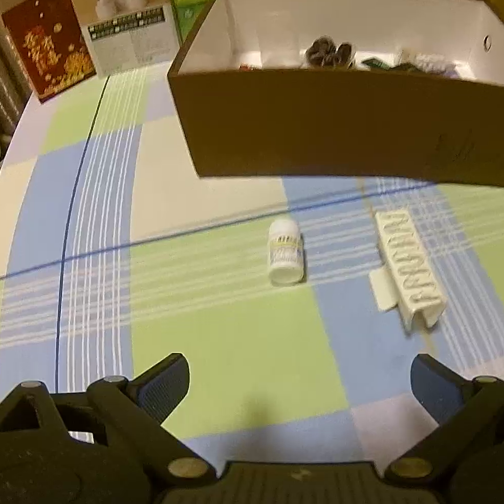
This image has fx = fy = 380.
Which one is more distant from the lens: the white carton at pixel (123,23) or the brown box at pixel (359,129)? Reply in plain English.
Comparing the white carton at pixel (123,23) with the brown box at pixel (359,129), the object at greater depth is the white carton.
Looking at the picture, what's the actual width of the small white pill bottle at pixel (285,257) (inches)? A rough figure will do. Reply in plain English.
Edge to edge, the small white pill bottle at pixel (285,257) spans 1 inch.
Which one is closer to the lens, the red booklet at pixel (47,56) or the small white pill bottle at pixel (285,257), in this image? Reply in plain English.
Of the red booklet at pixel (47,56) and the small white pill bottle at pixel (285,257), the one in front from the camera's view is the small white pill bottle.
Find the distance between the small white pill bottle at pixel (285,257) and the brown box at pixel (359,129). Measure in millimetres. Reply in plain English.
The vector from the small white pill bottle at pixel (285,257) to the brown box at pixel (359,129) has a length of 119 millimetres.
